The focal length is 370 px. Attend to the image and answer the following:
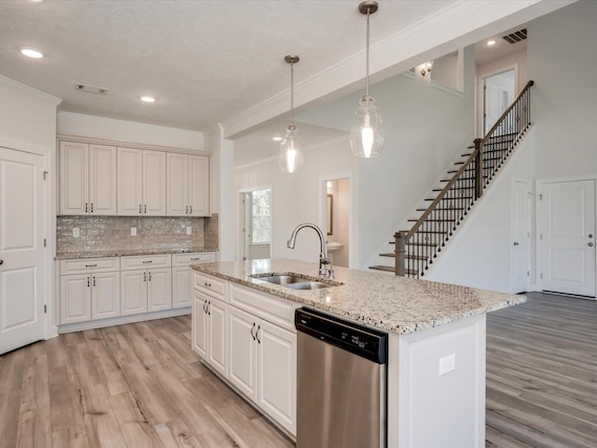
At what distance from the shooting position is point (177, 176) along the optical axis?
211 inches

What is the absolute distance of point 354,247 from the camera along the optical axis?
577cm

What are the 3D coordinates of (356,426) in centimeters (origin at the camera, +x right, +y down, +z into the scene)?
(26, 90, 164)

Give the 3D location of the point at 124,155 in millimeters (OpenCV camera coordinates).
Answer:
(-2318, -907, 4940)

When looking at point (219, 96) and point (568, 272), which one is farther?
point (568, 272)

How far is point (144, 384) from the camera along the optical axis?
299 cm

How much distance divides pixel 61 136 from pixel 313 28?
3.42 metres

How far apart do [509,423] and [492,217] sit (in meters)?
4.04

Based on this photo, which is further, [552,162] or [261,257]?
[261,257]

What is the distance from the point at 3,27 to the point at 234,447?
3.31m

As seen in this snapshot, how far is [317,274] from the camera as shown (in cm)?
290

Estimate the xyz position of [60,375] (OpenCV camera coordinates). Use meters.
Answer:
(-2.05, 1.30, 3.18)

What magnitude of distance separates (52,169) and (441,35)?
4.16 meters

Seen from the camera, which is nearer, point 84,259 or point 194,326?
point 194,326

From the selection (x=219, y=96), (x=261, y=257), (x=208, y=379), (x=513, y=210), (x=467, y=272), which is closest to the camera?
(x=208, y=379)

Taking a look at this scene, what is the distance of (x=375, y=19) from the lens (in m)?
2.58

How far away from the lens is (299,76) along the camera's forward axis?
359 centimetres

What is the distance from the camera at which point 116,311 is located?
4639 mm

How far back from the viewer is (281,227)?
23.6 feet

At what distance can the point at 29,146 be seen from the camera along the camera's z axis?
12.8 feet

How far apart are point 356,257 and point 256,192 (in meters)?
3.81

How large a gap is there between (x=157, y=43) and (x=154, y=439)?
2849 mm

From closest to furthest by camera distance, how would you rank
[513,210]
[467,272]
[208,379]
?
[208,379]
[467,272]
[513,210]
